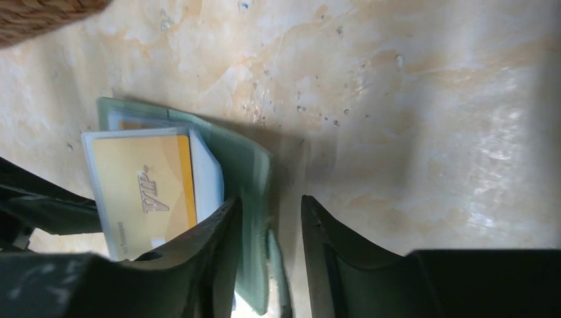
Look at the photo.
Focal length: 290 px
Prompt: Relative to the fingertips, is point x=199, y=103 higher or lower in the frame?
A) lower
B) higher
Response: B

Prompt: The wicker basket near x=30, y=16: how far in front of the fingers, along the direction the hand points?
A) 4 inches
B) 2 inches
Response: A

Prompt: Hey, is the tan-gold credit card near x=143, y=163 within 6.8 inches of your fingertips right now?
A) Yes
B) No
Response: A

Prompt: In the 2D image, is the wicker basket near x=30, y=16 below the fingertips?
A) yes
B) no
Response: B

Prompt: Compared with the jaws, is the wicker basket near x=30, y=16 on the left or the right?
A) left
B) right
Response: A

